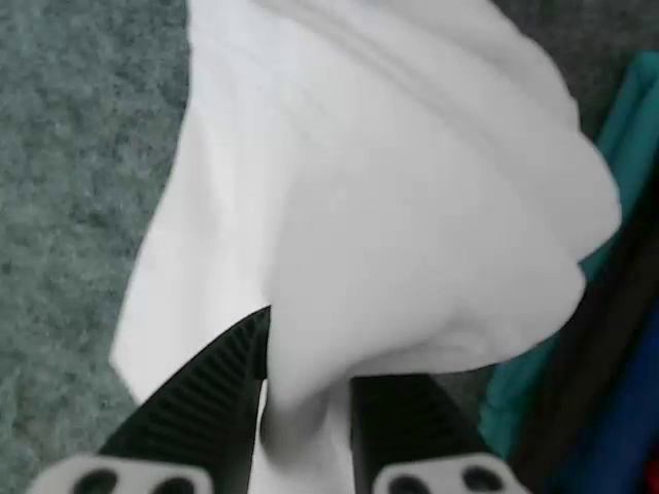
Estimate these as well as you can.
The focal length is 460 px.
1. Please identify which of point x=129, y=226 and point x=604, y=43 is nearest the camera.
Point x=604, y=43
2. is point x=162, y=287 closer than 0.4 m to the camera
Yep
3. How far are point x=287, y=112 and point x=48, y=392 from each other? Answer in m.
About 0.170 m
4. At what distance from the camera does point x=287, y=112 appear? Answer in m.
About 0.170 m
5. camera to point x=474, y=27 distance pls
Answer in m.
About 0.154 m
6. Work out how far point x=162, y=287 is from point x=474, y=27. Answer in m.
About 0.154 m
